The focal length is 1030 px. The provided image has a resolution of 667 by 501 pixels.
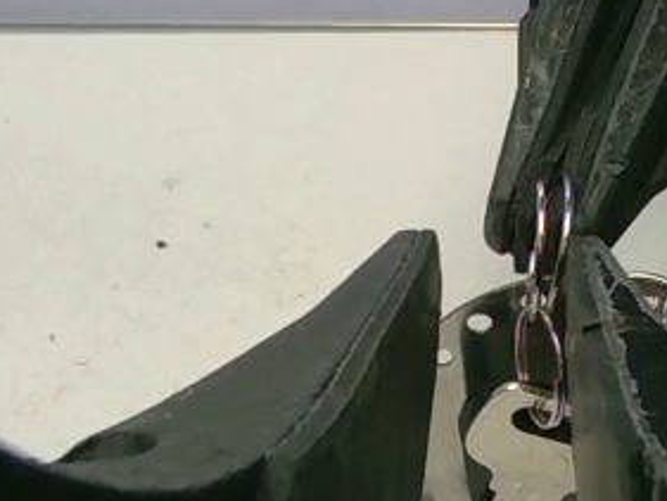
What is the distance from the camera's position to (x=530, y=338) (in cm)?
15.5

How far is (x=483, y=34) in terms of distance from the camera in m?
0.768

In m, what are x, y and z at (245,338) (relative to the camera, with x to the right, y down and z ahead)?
(-0.043, 0.045, 0.569)

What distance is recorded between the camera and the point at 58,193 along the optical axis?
0.694 metres

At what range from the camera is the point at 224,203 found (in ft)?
2.156

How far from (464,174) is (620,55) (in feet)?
1.605

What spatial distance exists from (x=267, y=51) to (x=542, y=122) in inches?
25.57

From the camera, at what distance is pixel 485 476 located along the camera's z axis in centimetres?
16.8

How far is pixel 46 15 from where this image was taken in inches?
37.07

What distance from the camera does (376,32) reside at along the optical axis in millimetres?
793

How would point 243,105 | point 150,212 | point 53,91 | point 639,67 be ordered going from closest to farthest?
point 639,67
point 150,212
point 243,105
point 53,91

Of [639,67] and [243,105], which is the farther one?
[243,105]

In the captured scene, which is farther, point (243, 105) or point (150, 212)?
point (243, 105)

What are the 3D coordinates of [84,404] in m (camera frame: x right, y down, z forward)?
(-0.120, 0.075, 0.556)

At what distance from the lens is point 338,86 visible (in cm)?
73.8

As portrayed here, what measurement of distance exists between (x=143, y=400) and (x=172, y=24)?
0.394 meters

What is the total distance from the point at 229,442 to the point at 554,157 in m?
0.094
